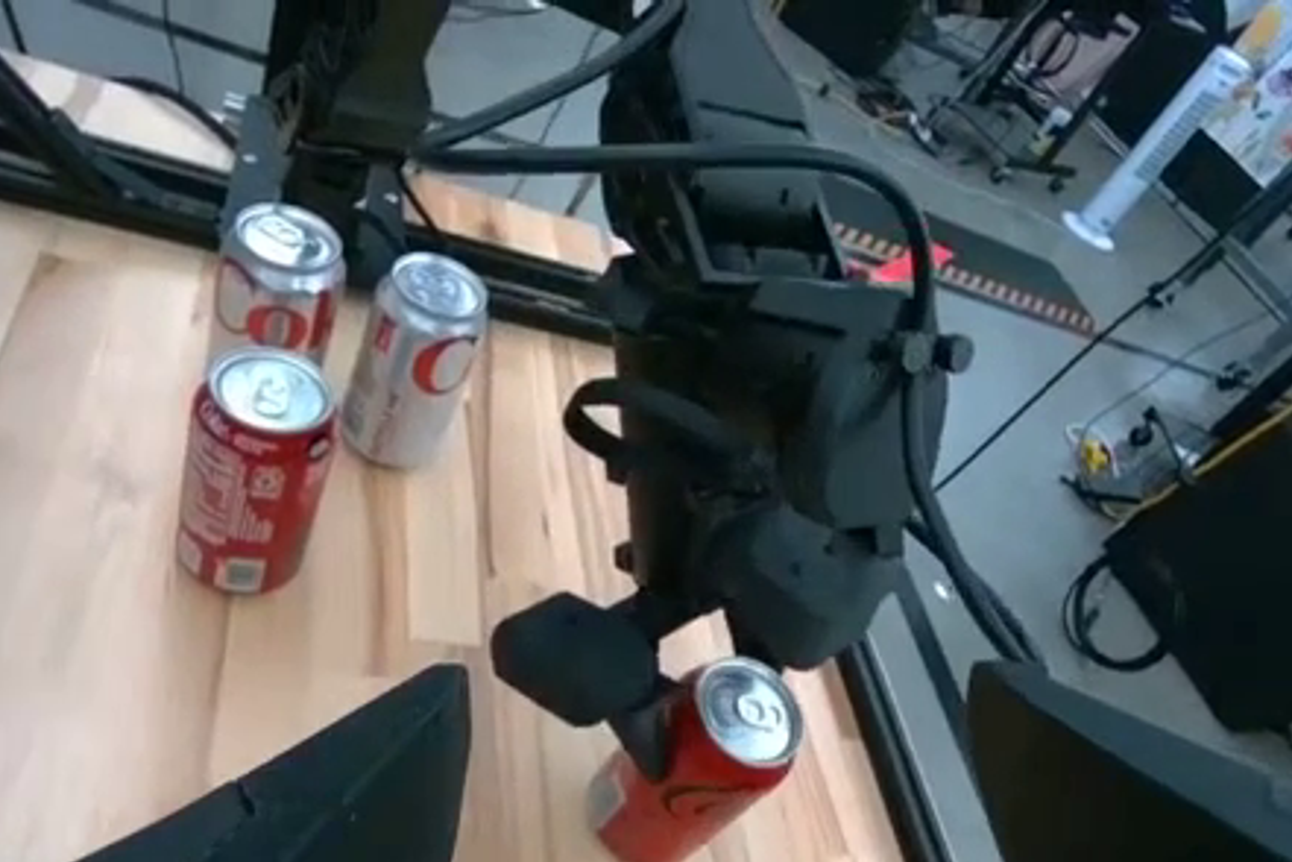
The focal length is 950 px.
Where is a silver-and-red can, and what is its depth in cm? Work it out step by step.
Pixel: (423, 335)
Opposite edges: (385, 464), (445, 259)
Size in pixels = sqrt((445 - 385)^2 + (464 - 259)^2) = 214 px
Actual size ≈ 12.9 cm
Depth = focal length * actual size / size in pixels = 950 * 12.9 / 214 = 57.3 cm
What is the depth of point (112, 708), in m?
0.431
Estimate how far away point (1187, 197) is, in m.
5.206
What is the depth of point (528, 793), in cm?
49.2
